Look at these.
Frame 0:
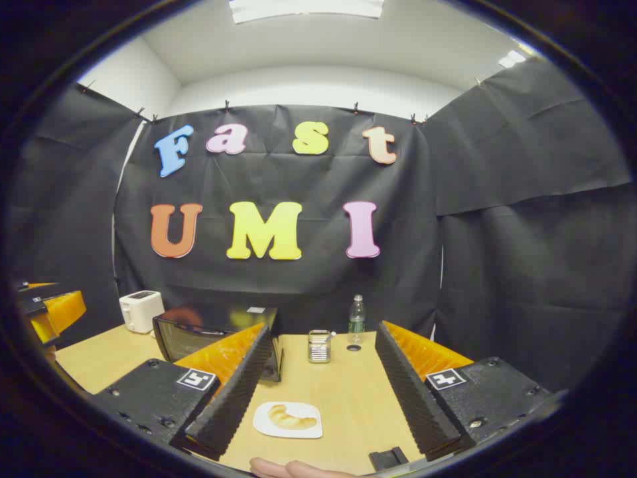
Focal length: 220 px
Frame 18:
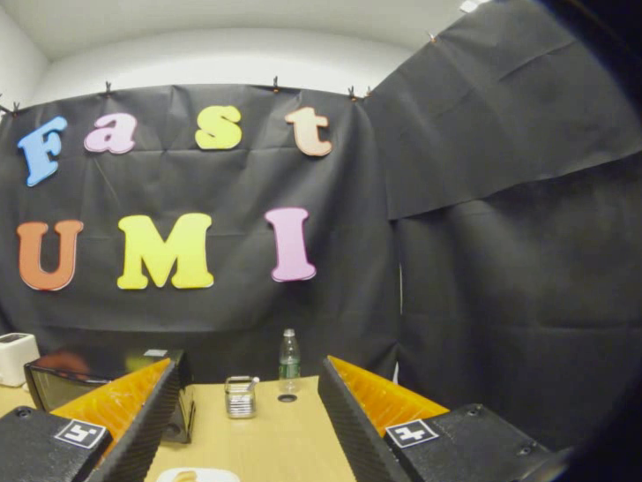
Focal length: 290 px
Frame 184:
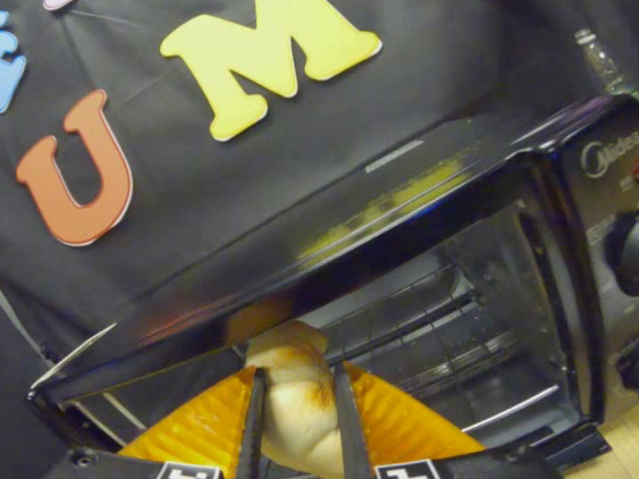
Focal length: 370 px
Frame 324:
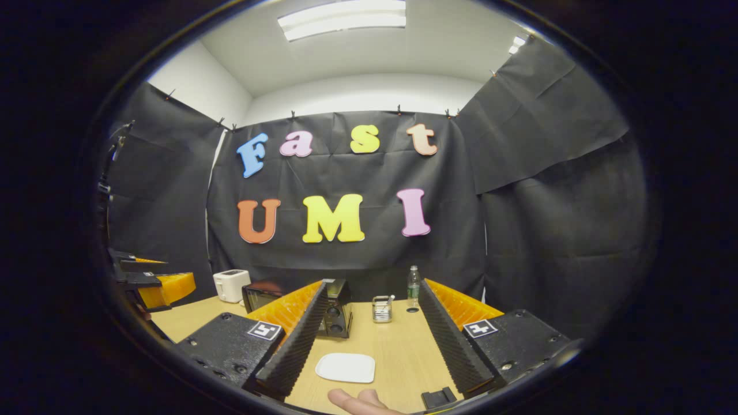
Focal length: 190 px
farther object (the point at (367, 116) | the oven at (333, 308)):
The point at (367, 116).
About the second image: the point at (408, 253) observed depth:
1.098 meters.
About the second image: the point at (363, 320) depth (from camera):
1.069 meters.
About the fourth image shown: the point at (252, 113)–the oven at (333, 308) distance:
2.456 meters.
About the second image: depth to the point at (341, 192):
1.195 meters.
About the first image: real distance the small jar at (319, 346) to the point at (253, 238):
0.620 meters.
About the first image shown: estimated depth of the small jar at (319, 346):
0.605 meters.
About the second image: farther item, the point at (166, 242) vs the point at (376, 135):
The point at (376, 135).
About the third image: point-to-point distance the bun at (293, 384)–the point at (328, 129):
0.529 meters.
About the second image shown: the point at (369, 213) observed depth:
1.201 meters.
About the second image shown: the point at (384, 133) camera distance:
1.253 meters.
